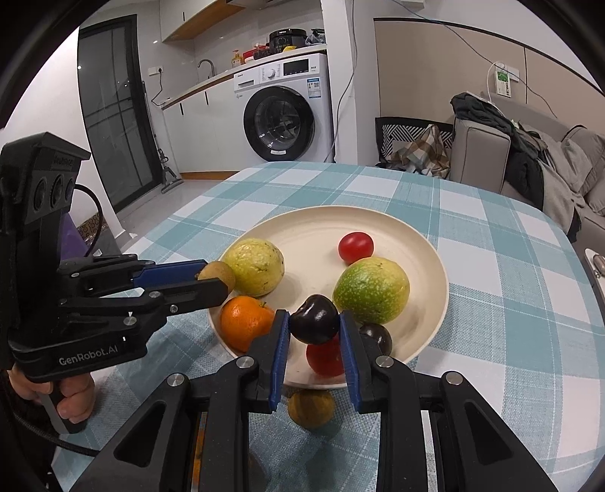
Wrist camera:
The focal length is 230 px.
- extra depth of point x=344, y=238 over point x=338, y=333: 8.2 centimetres
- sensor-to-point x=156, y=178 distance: 184.9 centimetres
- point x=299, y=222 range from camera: 25.7 centimetres
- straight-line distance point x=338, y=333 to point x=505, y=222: 31.7 centimetres
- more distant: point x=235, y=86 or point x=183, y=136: point x=183, y=136
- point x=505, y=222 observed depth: 25.3 centimetres
